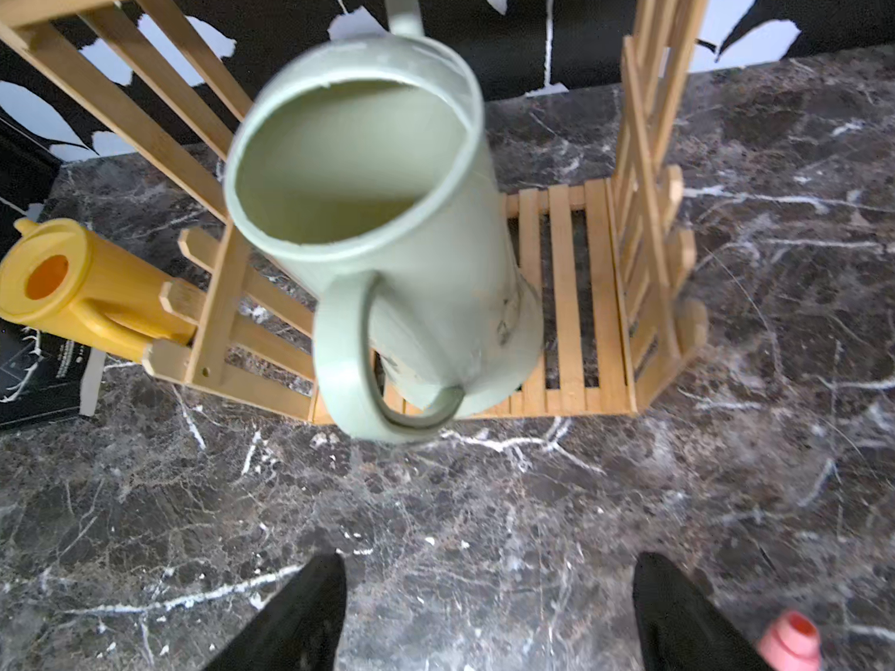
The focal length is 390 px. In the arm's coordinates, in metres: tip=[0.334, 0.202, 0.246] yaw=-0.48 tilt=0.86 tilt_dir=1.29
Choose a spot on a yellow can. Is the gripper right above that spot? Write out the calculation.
Yellow can: at (76, 288)
Spot straight below the gripper: (550, 527)
Gap right in the image ≈ -0.373 m
Gap up in the image ≈ 0.168 m
Image right, in the arm's axes = (cos(yaw), sin(yaw)) = (cos(-0.48), sin(-0.48)) = (0.887, -0.462)
Image up, in the arm's axes = (-sin(yaw), cos(yaw)) = (0.462, 0.887)
Move = gap right * image right + gap up * image up = -0.373 * (0.887, -0.462) + 0.168 * (0.462, 0.887) = (-0.253, 0.321) m
Goal = tip + move = (0.334, 0.202) + (-0.253, 0.321) = (0.081, 0.523) m
Length of the move = sqrt((-0.253)^2 + 0.321^2) = 0.409 m
Lined up (within 0.02 m)? 0.409 >= 0.02, so no
